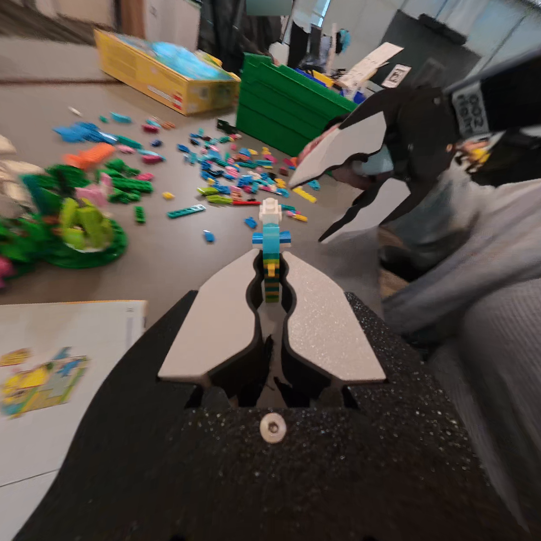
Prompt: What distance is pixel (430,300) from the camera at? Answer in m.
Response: About 0.308 m.

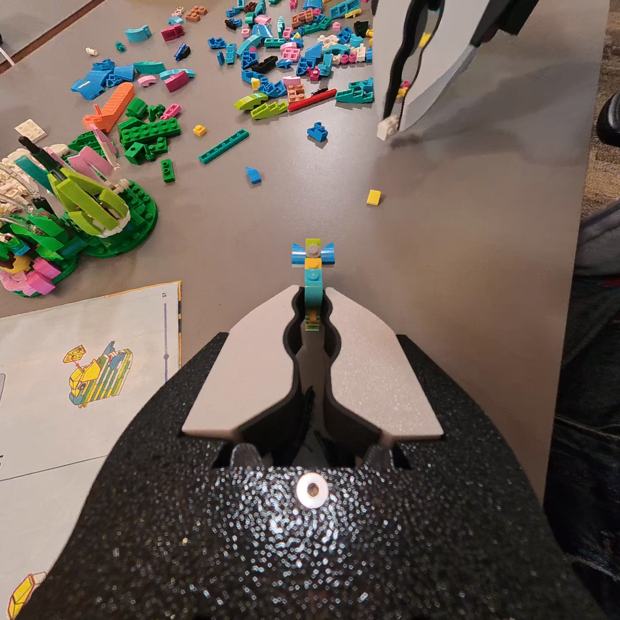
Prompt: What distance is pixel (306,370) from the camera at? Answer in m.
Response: About 0.148 m.

